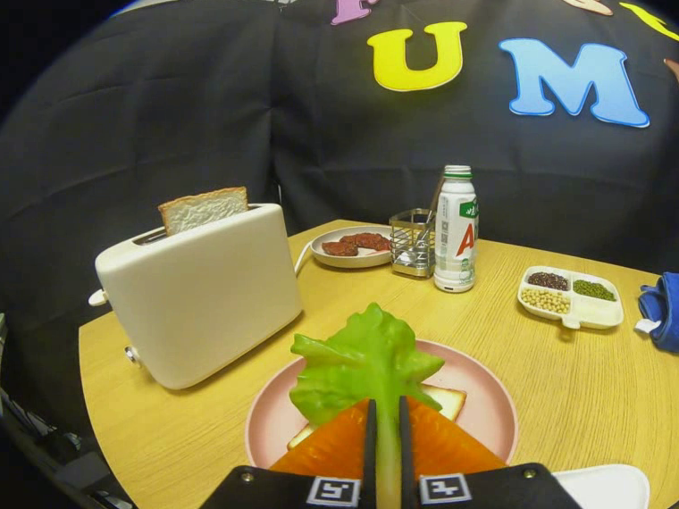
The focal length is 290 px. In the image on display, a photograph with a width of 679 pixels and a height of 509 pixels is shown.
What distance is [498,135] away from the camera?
613 millimetres

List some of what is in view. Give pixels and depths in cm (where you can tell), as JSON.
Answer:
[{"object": "round wooden table", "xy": [630, 398]}, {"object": "white tray", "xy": [608, 496]}, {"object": "bottle", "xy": [455, 229], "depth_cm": 38.7}, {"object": "leafy greens", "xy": [363, 367], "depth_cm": 15.8}, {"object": "metal holder", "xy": [413, 242], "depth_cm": 48.2}, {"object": "cream toaster", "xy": [202, 296], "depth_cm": 27.2}]

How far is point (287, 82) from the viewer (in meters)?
0.97

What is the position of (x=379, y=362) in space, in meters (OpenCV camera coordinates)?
(0.022, 0.071, 0.158)

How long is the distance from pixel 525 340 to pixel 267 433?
301mm

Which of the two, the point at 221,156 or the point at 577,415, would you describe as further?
the point at 221,156

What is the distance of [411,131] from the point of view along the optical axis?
0.76 m

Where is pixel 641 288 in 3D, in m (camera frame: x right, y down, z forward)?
(0.507, 0.048, 0.295)

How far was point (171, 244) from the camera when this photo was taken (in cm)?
23.7

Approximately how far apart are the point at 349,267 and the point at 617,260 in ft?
2.17

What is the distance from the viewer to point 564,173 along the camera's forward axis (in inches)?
20.88

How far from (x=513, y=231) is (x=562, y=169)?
0.23 meters

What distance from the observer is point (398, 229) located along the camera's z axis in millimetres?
492

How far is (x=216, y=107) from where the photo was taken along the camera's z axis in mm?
887

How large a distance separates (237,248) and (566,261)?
0.59 metres

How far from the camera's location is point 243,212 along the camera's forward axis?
0.32m

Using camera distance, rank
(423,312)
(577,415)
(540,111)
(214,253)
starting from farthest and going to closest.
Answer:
(540,111), (423,312), (214,253), (577,415)

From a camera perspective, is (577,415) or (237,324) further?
(237,324)
